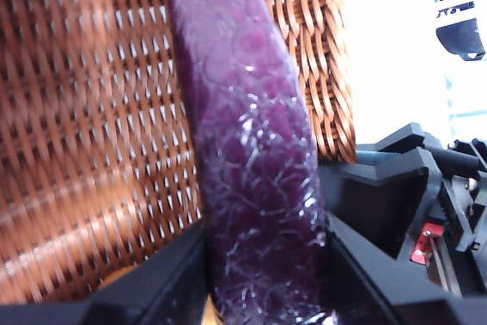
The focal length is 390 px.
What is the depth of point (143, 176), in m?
0.203
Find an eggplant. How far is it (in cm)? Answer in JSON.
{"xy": [250, 163], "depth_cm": 9.0}
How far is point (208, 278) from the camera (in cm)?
10.2
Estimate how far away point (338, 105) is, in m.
0.222
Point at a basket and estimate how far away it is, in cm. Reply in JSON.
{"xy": [81, 112], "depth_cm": 18.0}
